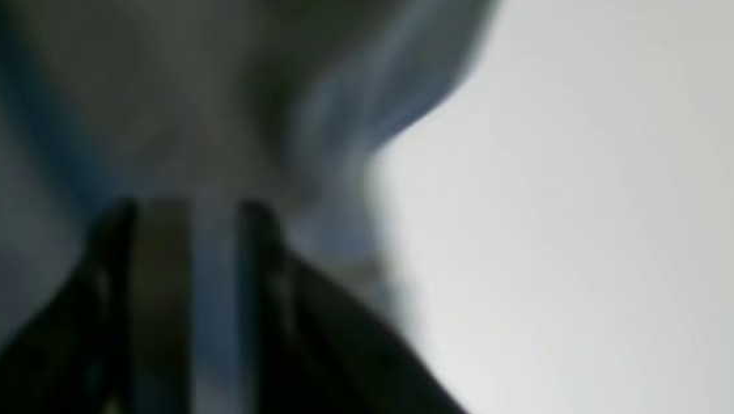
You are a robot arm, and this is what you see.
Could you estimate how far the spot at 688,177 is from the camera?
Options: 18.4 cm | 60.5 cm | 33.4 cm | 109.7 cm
33.4 cm
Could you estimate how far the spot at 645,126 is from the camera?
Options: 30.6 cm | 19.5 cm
30.6 cm
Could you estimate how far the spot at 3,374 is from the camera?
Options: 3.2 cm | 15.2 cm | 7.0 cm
7.0 cm
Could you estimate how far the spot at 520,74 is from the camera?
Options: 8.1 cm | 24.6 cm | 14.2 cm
24.6 cm
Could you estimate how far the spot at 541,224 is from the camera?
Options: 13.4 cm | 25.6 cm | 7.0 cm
25.6 cm
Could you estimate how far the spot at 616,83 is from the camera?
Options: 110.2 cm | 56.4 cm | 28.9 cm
28.9 cm
